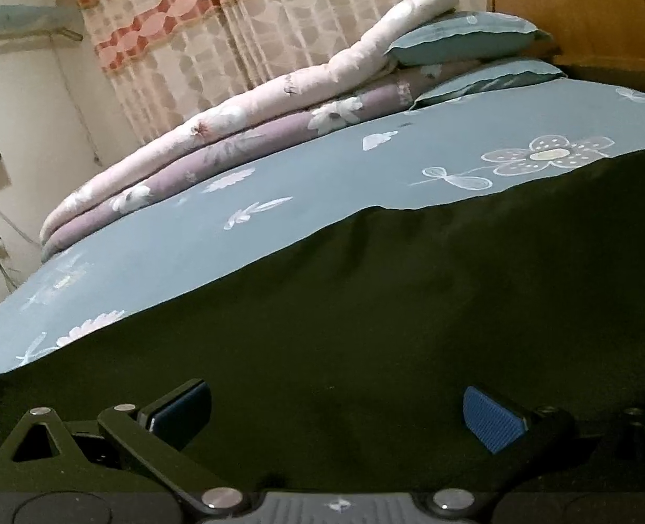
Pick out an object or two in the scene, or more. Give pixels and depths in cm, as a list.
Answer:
- curtain (258, 21): 216.7 cm

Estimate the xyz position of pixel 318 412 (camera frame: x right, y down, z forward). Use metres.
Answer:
(-0.002, 0.071, 0.178)

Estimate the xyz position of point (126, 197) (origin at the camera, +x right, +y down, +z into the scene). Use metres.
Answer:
(-0.686, -0.237, 1.249)

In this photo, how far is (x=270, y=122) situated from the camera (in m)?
1.093

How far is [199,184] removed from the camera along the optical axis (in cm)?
110.5

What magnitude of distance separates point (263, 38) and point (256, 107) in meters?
1.522

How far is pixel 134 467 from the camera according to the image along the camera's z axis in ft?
0.228

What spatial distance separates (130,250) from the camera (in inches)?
27.92

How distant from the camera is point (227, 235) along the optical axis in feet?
1.684

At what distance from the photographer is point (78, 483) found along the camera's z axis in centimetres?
5.1

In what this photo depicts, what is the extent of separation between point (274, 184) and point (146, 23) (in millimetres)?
2515

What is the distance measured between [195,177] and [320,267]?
1.002 meters

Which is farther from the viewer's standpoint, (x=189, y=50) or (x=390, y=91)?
(x=189, y=50)

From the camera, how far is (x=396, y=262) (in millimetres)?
261

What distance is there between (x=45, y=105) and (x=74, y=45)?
27.25 inches

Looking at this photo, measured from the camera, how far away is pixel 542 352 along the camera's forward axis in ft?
0.507

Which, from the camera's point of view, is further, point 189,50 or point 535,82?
point 189,50

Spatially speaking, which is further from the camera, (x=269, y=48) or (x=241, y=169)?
(x=269, y=48)
